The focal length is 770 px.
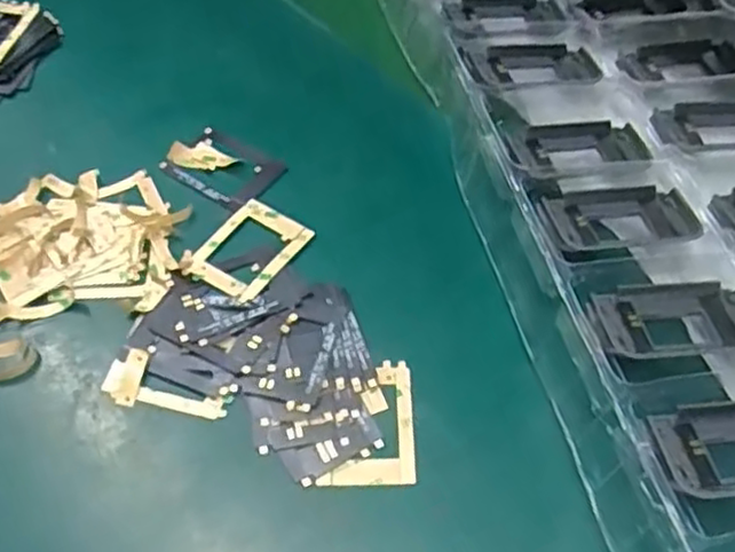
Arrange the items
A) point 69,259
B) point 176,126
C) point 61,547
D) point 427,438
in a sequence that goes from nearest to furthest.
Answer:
point 61,547 → point 427,438 → point 69,259 → point 176,126

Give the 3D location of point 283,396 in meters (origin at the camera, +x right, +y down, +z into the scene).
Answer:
(-0.035, 0.051, 0.322)

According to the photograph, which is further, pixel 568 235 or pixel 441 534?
pixel 568 235

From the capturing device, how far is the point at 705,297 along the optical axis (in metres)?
0.348

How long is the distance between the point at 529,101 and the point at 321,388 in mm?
206

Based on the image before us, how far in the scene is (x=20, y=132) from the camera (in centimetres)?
41.6

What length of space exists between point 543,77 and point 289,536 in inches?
11.33

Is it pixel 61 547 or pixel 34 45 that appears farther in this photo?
pixel 34 45

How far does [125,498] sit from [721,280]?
0.275m

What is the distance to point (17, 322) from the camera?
0.345 m

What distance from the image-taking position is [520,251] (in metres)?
0.365

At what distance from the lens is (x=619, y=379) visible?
0.294 m

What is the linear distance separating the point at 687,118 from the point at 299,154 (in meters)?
0.218

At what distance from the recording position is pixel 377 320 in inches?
13.76

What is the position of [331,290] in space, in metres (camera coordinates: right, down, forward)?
(-0.017, 0.007, 0.356)

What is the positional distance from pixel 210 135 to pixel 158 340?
0.129 metres

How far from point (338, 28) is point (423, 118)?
95 millimetres

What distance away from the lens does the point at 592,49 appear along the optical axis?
457mm

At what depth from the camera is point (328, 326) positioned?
342mm

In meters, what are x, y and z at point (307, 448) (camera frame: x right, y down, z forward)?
(-0.024, 0.070, 0.312)

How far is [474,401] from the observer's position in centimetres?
32.7

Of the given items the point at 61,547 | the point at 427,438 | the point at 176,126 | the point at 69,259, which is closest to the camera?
the point at 61,547

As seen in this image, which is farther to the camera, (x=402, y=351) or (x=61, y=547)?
(x=402, y=351)
